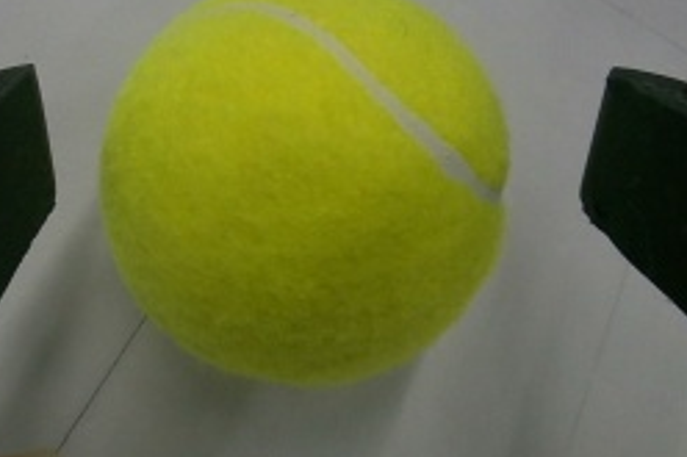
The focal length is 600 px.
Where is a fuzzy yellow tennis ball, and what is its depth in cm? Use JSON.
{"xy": [303, 178], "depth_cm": 7.0}
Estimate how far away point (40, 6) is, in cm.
13.7
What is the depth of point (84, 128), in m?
0.130
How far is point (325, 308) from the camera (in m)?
0.073
